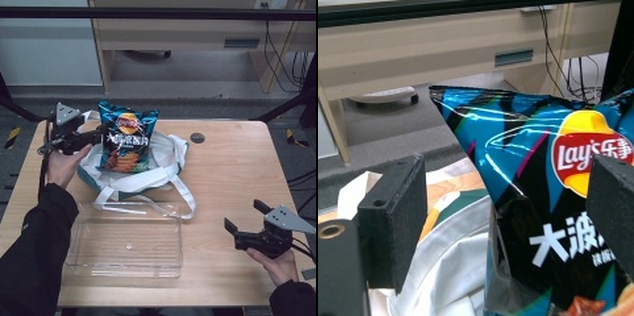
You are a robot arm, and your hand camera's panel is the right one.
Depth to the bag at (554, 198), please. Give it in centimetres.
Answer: 15.8 cm
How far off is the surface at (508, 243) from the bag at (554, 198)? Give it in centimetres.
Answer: 3.5 cm
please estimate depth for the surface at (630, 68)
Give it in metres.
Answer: 1.303 m
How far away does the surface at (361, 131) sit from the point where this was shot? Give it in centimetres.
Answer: 158.3 cm
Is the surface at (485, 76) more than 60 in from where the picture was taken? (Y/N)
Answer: Y
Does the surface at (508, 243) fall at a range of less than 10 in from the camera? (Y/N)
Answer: Y
